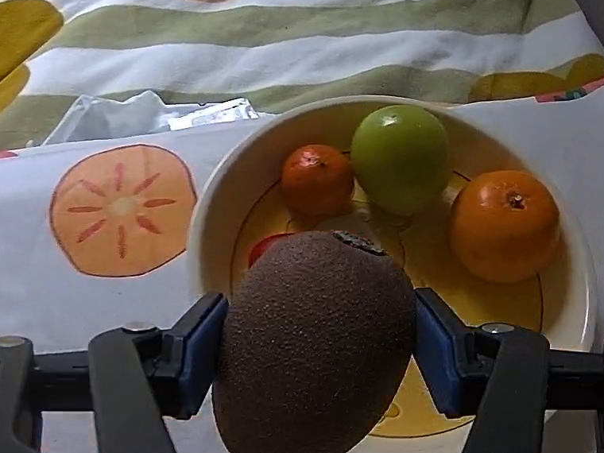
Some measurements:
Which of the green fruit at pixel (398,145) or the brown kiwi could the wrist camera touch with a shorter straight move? The brown kiwi
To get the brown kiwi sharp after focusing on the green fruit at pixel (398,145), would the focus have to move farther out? No
